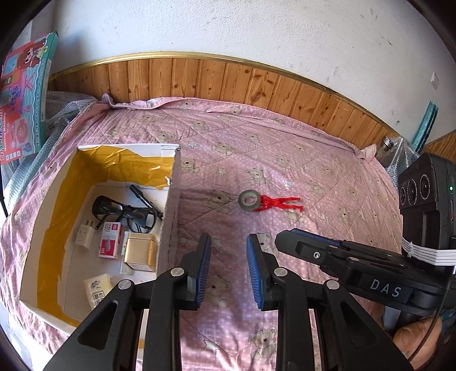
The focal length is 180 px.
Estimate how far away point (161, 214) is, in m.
0.318
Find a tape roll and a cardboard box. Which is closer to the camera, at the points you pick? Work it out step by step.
Tape roll: pixel (249, 200), depth ≈ 38.9 cm
Cardboard box: pixel (83, 183), depth ≈ 27.9 cm
Depths: 27.9 < 38.9
Answer: cardboard box
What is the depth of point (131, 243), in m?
0.236
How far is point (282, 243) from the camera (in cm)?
13.5
